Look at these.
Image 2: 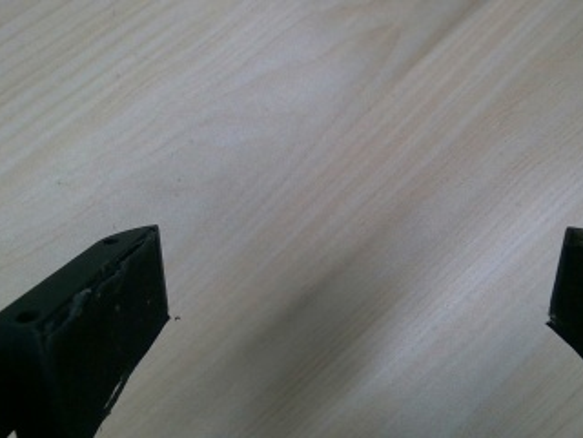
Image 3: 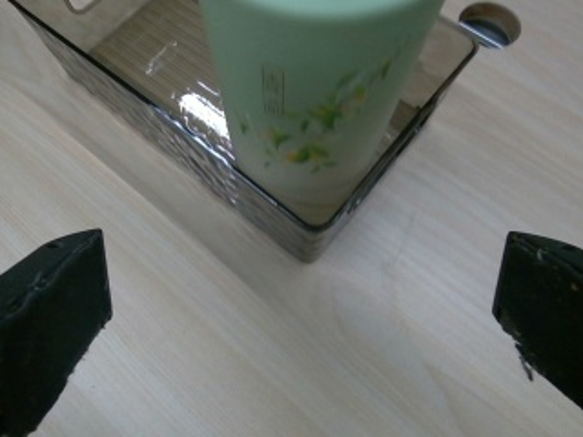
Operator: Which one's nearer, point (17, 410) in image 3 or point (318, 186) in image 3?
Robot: point (17, 410) in image 3
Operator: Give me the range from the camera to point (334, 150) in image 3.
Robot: 157 millimeters
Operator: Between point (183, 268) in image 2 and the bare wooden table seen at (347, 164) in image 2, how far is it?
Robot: 74 millimeters
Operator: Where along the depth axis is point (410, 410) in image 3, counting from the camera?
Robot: 235 millimeters
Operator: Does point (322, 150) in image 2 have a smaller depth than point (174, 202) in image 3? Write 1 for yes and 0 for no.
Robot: 1
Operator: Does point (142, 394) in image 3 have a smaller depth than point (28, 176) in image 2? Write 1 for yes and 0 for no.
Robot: 0
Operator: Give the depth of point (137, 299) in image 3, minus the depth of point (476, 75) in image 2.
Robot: 94 millimeters
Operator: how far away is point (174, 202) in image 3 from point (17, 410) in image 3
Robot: 227 millimeters
